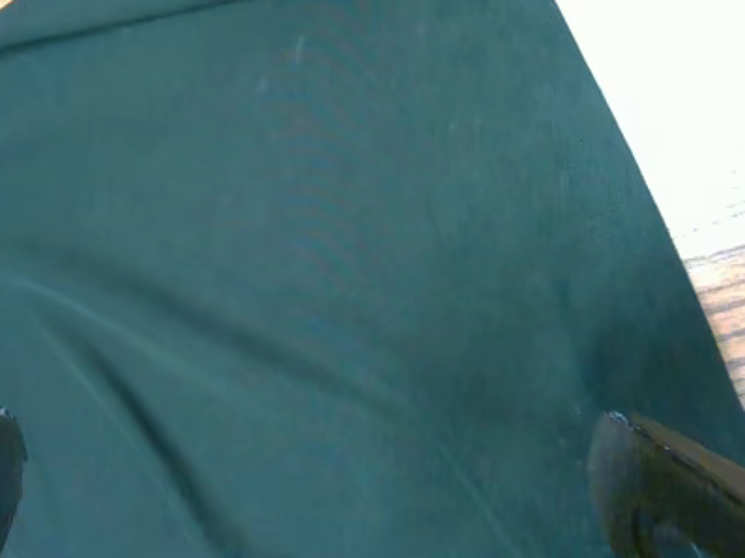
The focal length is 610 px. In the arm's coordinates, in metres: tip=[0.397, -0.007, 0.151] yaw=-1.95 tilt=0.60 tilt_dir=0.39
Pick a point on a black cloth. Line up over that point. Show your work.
Black cloth: at (262, 238)
Spot straight below the gripper: (481, 303)
Gap right in the image ≈ -0.100 m
Gap up in the image ≈ 0.024 m
Image right, in the arm's axes = (cos(yaw), sin(yaw)) = (cos(-1.95), sin(-1.95)) = (-0.370, -0.929)
Image up, in the arm's axes = (-sin(yaw), cos(yaw)) = (0.929, -0.370)
Move = gap right * image right + gap up * image up = -0.100 * (-0.370, -0.929) + 0.024 * (0.929, -0.370) = (0.059, 0.084) m
New position = tip + move = (0.397, -0.007) + (0.059, 0.084) = (0.456, 0.077) m
Length of the move = sqrt(0.059^2 + 0.084^2) = 0.103 m
Lined up before moving (within 0.02 m)? 0.103 >= 0.02, so no
